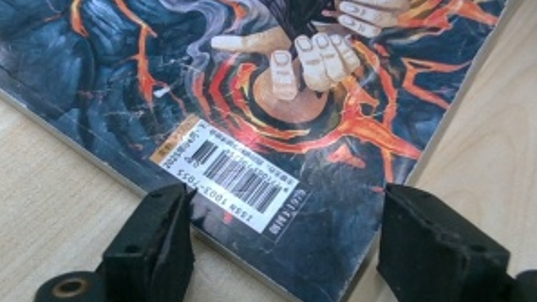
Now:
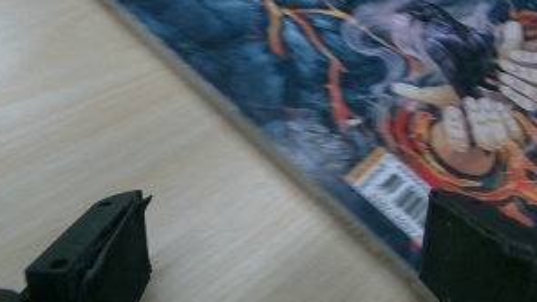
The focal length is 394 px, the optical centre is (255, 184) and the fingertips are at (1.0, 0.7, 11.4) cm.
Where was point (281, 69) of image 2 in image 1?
[80, 49]
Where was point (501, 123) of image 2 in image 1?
[337, 58]
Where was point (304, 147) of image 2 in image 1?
[104, 132]
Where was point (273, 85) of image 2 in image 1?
[71, 70]
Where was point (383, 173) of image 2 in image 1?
[192, 144]
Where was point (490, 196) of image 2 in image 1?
[320, 143]
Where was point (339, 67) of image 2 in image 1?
[148, 33]
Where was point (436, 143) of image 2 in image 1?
[259, 96]
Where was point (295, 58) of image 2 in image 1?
[98, 33]
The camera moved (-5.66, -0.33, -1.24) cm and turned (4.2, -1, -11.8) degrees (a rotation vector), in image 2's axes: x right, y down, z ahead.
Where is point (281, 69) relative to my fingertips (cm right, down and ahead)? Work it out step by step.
In image 1: (80, 49)
Lens distortion: small
Corrected for the turn = (80, 49) rotated by (-4.2, 1, 11.8) degrees = (120, 50)
Parallax in x = 120 - 281 = -161 px
Pixels from centre = 120 - 255 = -135 px
Depth = (focal length · move right - pixels from centre · move ahead) / parallax = (394 · (-5.66) - (-135) · (-1.24)) / (-161) = (-2230.04 - 167.4) / (-161) = -2397.44 / (-161) = 14.9 cm
Right of the camera = (x - centre x) · depth / focal length = (281 - 255) · 14.9 / 394 = 1.0 cm
Down from the camera = (y - centre y) · depth / focal length = (69 - 184) · 14.9 / 394 = -4.3 cm
Offset = (right, down, depth) - fingertips = (1.0, -4.3, 14.9) - (1.0, 0.7, 11.4) = (0.0, -5.0, 3.5) cm
If I closed now, would that point be between the fingertips? no
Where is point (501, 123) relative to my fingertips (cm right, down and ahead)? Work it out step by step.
In image 1: (337, 58)
Lens distortion: small
Corrected for the turn = (337, 58) rotated by (-4.2, 1, 11.8) degrees = (363, 108)
Parallax in x = 363 - 501 = -138 px
Pixels from centre = 363 - 255 = 108 px
Depth = (focal length · move right - pixels from centre · move ahead) / parallax = (394 · (-5.66) - 108 · (-1.24)) / (-138) = (-2230.04 - (-133.92)) / (-138) = -2096.12 / (-138) = 15.2 cm
Right of the camera = (x - centre x) · depth / focal length = (501 - 255) · 15.2 / 394 = 9.5 cm
Down from the camera = (y - centre y) · depth / focal length = (123 - 184) · 15.2 / 394 = -2.4 cm
Offset = (right, down, depth) - fingertips = (9.5, -2.4, 15.2) - (1.0, 0.7, 11.4) = (8.5, -3.1, 3.8) cm
If I closed now, would that point be between the fingertips? no
